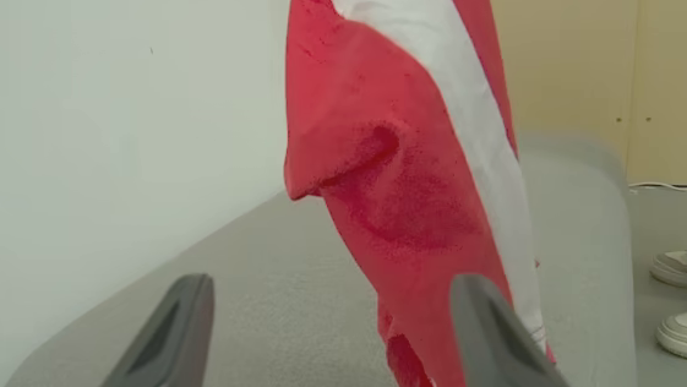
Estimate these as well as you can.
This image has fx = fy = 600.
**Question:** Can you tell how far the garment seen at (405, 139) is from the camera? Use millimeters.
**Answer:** 217

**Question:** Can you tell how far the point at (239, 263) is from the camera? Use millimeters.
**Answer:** 664

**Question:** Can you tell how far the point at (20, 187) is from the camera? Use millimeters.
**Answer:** 587

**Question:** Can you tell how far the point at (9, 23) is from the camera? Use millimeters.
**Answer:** 558

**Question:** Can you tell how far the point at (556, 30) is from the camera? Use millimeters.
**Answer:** 1749

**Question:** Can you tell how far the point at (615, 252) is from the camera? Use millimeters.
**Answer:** 710

